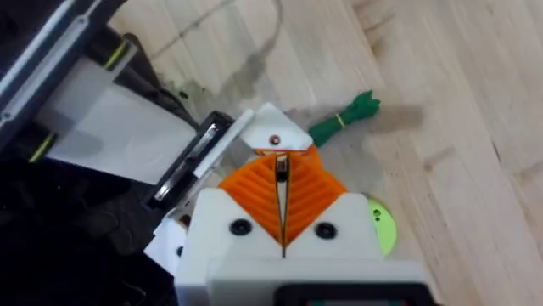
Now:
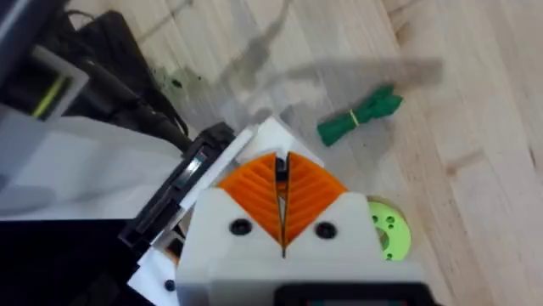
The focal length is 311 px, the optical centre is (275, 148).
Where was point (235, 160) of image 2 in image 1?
[239, 137]
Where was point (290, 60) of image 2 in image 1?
[283, 72]
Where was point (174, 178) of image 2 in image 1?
[186, 148]
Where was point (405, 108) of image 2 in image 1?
[384, 111]
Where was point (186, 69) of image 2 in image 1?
[192, 82]
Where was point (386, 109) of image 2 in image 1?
[367, 111]
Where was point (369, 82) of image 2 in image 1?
[351, 90]
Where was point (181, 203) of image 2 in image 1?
[194, 172]
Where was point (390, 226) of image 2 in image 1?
[377, 219]
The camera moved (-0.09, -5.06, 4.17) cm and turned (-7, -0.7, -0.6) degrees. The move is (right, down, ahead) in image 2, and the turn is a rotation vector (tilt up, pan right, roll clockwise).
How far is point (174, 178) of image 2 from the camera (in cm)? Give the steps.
Match in image 1: (186, 148)
Lens distortion: small
Without the rotation = (186, 148) rotated by (7, 0.7, 0.6) degrees = (190, 109)
Shift in y = 109 - 178 = -69 px
Pixels from centre = 109 - 148 = -39 px
Depth = (focal length * move down - pixels from centre * move ahead) / shift = (311 * (-5.06) - (-39) * 4.17) / (-69) = (-1573.66 - (-162.63)) / (-69) = -1411.03 / (-69) = 20.4 cm
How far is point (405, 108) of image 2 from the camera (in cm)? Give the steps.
Match in image 1: (384, 111)
Lens distortion: small
Without the rotation = (384, 111) rotated by (7, 0.7, 0.6) degrees = (391, 73)
Shift in y = 73 - 108 = -35 px
Pixels from centre = 73 - 148 = -75 px
Depth = (focal length * move down - pixels from centre * move ahead) / shift = (311 * (-5.06) - (-75) * 4.17) / (-35) = (-1573.66 - (-312.75)) / (-35) = -1260.91 / (-35) = 36.0 cm
